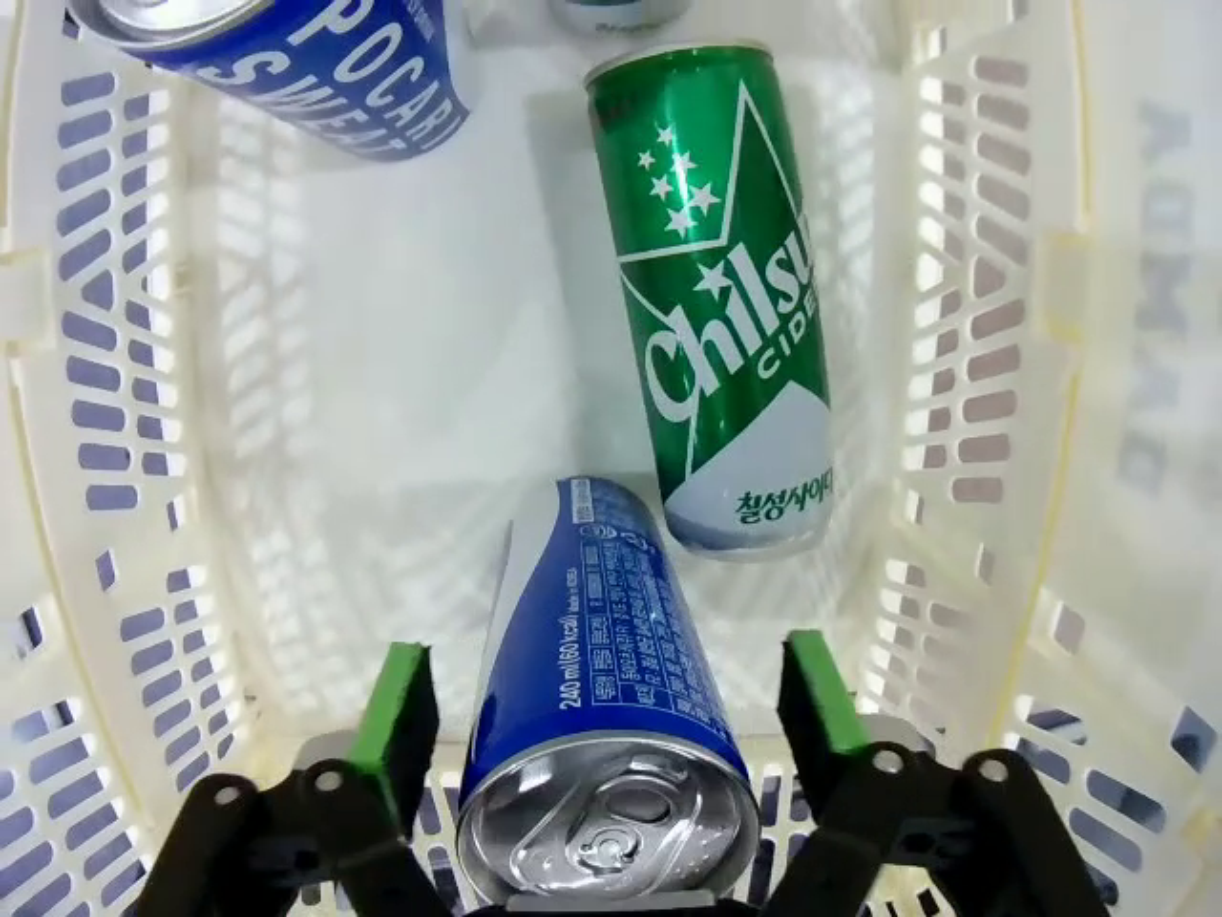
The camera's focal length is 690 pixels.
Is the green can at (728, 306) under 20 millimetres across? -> no
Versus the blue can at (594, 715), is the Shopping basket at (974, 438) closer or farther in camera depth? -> farther
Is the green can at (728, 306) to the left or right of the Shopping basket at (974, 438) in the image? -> left
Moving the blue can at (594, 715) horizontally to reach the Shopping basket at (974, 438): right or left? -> right
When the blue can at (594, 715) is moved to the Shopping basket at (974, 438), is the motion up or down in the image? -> up
